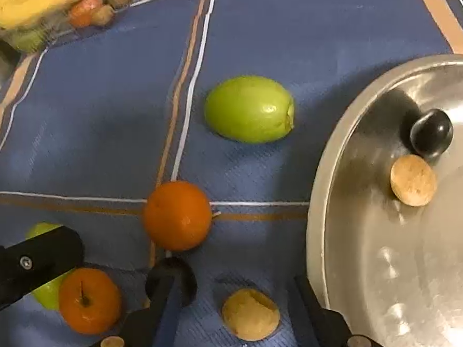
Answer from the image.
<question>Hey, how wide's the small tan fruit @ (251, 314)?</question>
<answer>28 millimetres</answer>
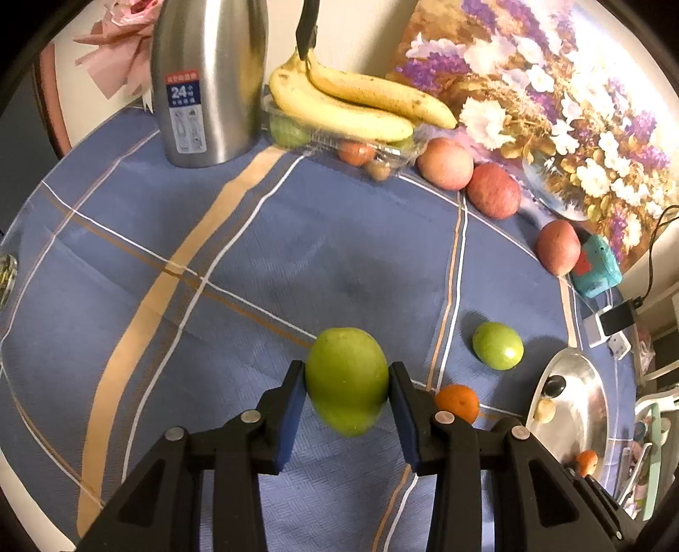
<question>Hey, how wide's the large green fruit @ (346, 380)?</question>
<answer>35 millimetres</answer>
